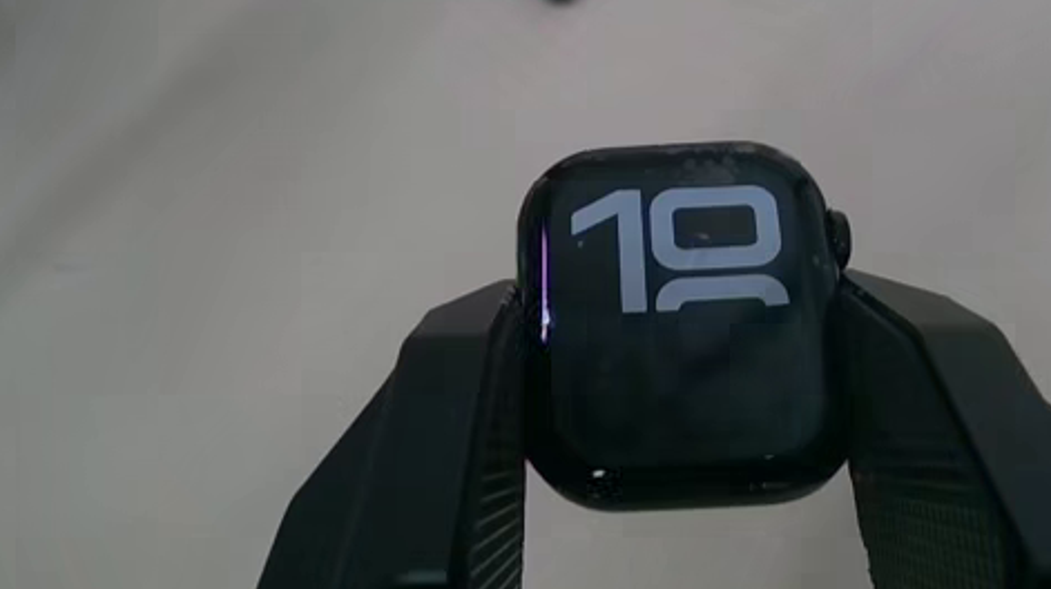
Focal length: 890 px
> Let's figure out how wide the watch is.
31 mm
> Can you tell how far the watch is from the camera?
91 mm
